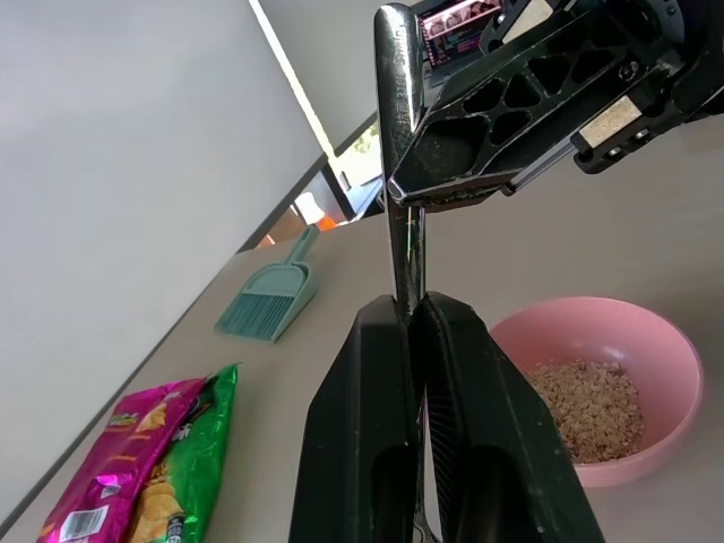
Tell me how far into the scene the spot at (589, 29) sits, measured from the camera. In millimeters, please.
Looks like 103mm.
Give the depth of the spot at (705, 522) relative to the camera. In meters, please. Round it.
It's 0.22m away.
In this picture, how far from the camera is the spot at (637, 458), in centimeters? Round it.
It's about 21cm away.
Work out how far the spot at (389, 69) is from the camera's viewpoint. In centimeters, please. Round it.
Around 9cm.
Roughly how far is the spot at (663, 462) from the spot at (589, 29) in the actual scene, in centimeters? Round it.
Just about 22cm.
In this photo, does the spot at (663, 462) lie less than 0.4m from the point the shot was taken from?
Yes.
